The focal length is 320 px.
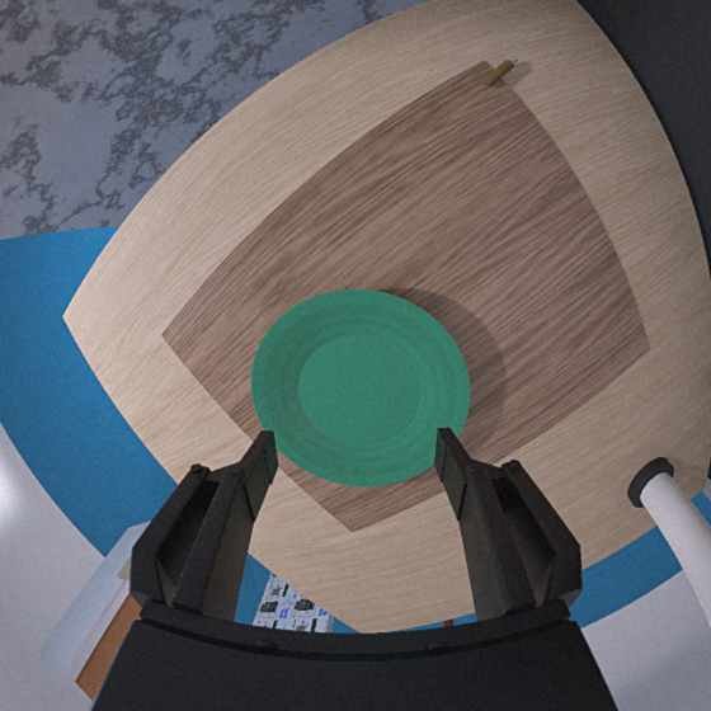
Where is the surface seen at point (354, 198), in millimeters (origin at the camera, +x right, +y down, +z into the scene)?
(-1, -141, 267)

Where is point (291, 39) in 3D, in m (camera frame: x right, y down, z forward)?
(-0.106, -0.519, 0.342)

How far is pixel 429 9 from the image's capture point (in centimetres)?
18.3

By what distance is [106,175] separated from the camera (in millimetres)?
380

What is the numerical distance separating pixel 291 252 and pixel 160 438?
13.05 inches

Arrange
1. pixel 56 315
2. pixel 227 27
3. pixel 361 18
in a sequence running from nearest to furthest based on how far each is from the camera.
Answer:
pixel 227 27 < pixel 361 18 < pixel 56 315

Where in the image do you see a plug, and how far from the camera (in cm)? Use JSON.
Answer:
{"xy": [499, 71], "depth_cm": 19.4}

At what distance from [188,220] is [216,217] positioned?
36 mm

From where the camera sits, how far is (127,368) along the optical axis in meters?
0.366

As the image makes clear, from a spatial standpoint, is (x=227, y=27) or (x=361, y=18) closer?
(x=227, y=27)

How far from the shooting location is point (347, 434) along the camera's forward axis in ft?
1.141

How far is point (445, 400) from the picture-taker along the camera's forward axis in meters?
0.311

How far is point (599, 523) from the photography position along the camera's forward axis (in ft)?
1.224

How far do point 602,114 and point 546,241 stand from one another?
172mm

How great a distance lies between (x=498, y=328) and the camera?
0.292 m

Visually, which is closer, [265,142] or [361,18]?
[265,142]

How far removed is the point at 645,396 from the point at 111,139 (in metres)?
0.842

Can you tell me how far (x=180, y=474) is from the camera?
1.379ft

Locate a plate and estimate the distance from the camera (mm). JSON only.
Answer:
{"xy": [359, 386], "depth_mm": 326}
